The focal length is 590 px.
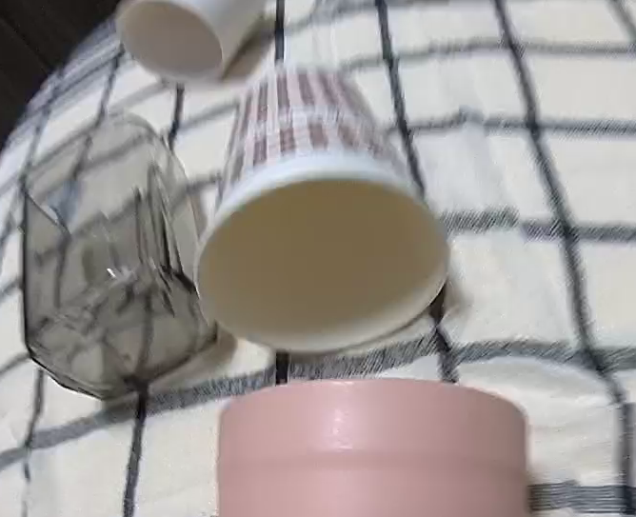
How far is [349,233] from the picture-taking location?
0.532ft

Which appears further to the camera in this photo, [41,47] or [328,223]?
[41,47]

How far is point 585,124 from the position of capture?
217mm

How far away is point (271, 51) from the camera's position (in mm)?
319

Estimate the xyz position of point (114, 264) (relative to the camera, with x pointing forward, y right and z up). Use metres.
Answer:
(0.183, -0.065, 0.001)

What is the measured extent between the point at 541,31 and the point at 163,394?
0.769 feet

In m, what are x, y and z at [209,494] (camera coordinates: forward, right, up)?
(0.184, -0.038, -0.078)

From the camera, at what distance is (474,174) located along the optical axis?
22.0 centimetres

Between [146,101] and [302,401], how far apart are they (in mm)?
282

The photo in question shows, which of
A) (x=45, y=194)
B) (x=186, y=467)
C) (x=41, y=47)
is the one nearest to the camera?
(x=186, y=467)

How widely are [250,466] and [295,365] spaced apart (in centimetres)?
9.0

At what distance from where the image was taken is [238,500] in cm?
11.1

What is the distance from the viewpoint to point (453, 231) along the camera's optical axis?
8.20 inches

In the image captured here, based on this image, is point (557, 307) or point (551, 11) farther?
point (551, 11)

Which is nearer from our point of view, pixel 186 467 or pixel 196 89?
pixel 186 467

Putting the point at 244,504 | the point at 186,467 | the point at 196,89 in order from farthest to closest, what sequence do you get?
1. the point at 196,89
2. the point at 186,467
3. the point at 244,504

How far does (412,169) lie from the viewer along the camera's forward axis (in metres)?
0.232

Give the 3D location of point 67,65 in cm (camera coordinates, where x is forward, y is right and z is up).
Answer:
(43.2, -20.2, 16.7)

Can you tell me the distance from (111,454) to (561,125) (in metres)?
0.219

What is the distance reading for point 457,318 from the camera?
18.8 cm

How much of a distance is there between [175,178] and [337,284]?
108mm

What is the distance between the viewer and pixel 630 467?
14.1cm

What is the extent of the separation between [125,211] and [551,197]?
15.0 centimetres
